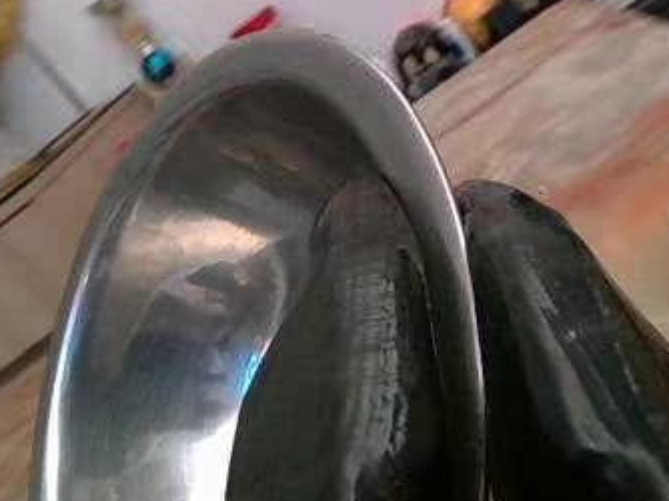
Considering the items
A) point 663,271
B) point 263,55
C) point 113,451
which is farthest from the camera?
point 663,271

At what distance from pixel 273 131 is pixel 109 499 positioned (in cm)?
7.3

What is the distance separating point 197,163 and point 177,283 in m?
0.03

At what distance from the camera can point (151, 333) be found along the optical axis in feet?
0.54

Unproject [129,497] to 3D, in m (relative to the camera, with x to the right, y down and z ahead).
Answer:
(-0.037, 0.044, 0.154)

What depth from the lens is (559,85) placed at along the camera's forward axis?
0.62 metres

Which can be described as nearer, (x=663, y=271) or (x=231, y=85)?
(x=231, y=85)

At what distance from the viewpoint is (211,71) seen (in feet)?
0.47

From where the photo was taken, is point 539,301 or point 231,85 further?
point 231,85

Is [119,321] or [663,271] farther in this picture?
[663,271]

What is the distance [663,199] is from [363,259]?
364 mm

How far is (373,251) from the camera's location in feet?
0.25

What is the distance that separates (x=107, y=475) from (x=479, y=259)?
0.10 metres

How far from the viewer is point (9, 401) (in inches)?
35.73

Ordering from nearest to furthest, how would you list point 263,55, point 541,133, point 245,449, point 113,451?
point 245,449 → point 263,55 → point 113,451 → point 541,133

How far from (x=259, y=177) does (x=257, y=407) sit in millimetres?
88

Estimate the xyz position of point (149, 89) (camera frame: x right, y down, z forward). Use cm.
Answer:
(-36.7, -32.0, 158.7)

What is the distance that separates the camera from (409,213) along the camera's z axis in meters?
0.09

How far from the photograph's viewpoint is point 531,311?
68 millimetres

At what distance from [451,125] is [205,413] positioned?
0.59 m

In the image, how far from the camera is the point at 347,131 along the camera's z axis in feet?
0.35

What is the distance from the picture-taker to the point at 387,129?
96 mm

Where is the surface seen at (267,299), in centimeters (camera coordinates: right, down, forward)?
(-1.3, 0.9, 16.1)
